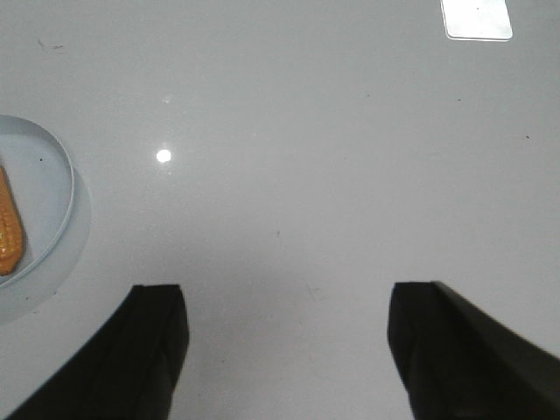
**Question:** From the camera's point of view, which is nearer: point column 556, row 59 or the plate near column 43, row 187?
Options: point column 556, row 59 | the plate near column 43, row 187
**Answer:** the plate near column 43, row 187

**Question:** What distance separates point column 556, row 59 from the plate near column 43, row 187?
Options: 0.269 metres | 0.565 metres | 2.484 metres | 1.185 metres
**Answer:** 0.565 metres

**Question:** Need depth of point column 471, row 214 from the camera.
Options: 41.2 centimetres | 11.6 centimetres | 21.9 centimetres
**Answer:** 41.2 centimetres

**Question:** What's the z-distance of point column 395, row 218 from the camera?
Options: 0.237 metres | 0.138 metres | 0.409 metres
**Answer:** 0.409 metres

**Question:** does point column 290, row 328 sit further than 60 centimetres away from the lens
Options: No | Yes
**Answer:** No

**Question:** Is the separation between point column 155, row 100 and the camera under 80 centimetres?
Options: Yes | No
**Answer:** Yes

